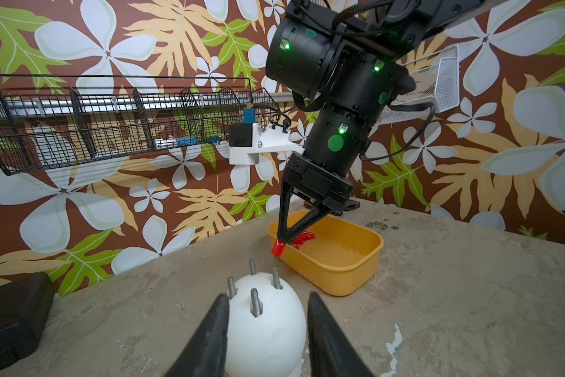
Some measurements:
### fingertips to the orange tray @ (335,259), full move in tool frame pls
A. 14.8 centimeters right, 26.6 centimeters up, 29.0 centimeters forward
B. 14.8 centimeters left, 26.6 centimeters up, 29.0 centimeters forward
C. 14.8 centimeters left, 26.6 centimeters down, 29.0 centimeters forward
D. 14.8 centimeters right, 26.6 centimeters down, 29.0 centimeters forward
D

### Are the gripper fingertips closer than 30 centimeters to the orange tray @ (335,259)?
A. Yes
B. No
B

